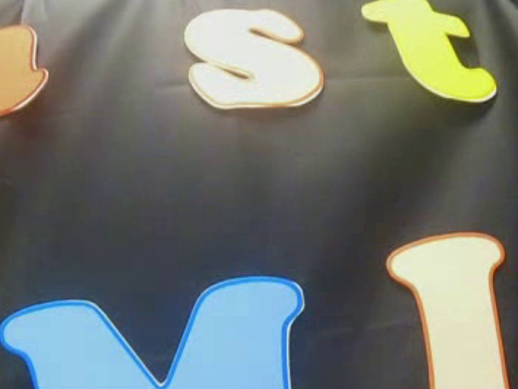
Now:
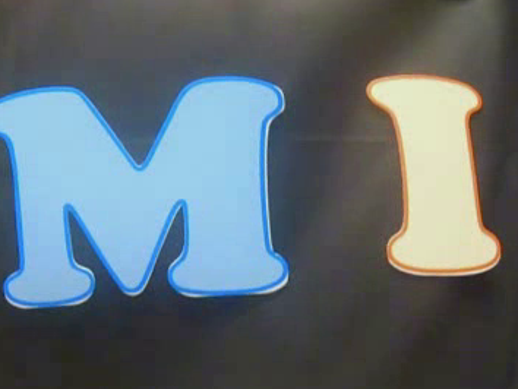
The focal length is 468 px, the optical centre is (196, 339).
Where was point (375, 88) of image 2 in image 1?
[395, 261]
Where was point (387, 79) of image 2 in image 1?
[407, 248]
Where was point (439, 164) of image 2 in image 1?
[464, 336]
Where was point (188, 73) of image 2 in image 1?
[203, 277]
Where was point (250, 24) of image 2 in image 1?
[260, 206]
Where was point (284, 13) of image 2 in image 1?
[294, 189]
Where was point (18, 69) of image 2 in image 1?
[30, 268]
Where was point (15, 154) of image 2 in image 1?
[35, 372]
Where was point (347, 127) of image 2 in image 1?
[370, 313]
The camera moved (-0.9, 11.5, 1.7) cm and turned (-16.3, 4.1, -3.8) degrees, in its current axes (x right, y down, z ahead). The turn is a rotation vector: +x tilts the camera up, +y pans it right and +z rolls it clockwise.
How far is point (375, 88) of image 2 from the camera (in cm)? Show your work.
In image 1: (395, 261)
Lens distortion: too large to triangulate
Depth by eye ≈ 44.8 cm
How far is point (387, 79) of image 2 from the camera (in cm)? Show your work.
In image 1: (407, 248)
Lens distortion: too large to triangulate
Depth by eye ≈ 44.4 cm
